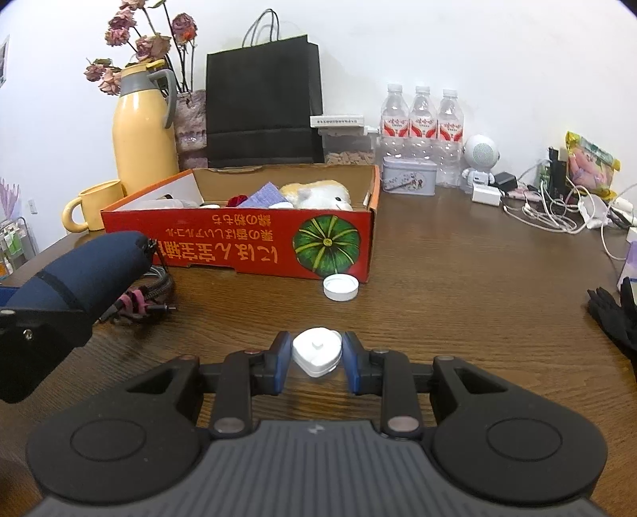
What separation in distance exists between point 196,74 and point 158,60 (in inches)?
9.04

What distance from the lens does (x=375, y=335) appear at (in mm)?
210

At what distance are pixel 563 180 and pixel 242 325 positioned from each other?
2.419 feet

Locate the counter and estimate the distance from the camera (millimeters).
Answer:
(458, 278), 273 millimeters

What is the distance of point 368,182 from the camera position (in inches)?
17.22

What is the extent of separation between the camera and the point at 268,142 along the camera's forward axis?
578 mm

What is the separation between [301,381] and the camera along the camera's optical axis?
176 mm

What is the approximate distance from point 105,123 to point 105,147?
0.086m

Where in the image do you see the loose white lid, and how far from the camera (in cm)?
(340,287), 24.9 cm

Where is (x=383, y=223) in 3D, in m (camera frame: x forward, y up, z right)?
(0.404, 0.060, 0.091)

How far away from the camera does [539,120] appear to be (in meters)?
0.501

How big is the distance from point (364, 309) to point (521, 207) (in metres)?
0.479

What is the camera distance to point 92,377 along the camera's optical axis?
16.5 centimetres

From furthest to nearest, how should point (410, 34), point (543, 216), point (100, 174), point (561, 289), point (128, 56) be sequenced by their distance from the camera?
point (100, 174) > point (128, 56) > point (410, 34) > point (543, 216) > point (561, 289)

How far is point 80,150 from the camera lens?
804mm

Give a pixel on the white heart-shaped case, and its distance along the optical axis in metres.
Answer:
[317,351], 0.136 metres

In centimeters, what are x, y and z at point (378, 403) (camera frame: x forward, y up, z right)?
(15.8, -8.0, 3.6)

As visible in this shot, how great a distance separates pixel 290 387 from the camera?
17.1cm

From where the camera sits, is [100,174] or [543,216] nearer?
[543,216]

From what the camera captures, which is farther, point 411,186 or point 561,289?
point 411,186
